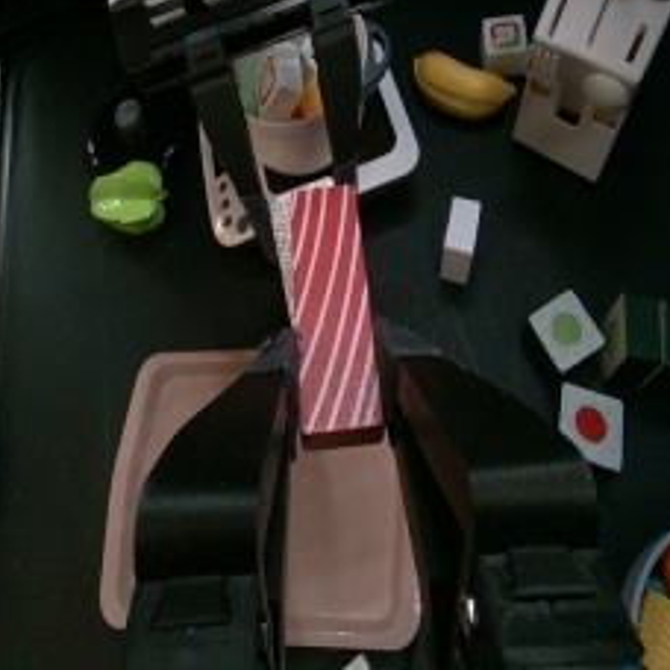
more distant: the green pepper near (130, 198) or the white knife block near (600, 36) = green pepper
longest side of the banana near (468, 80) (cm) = 8
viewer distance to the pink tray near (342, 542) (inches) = 12
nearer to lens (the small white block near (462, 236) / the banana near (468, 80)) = small white block
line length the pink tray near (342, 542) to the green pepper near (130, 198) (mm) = 304
